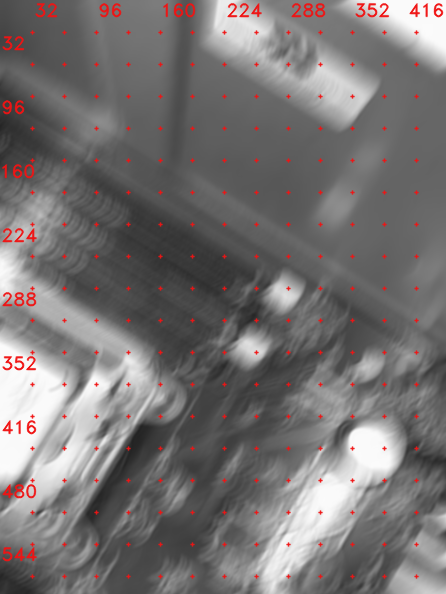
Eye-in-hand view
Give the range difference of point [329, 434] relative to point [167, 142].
32 mm
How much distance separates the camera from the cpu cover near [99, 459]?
198 mm
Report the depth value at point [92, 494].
199 mm
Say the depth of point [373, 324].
219 mm
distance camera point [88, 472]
197 mm
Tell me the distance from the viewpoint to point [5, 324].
202 mm
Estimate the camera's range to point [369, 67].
97 mm
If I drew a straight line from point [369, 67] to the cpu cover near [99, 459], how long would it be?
146 mm
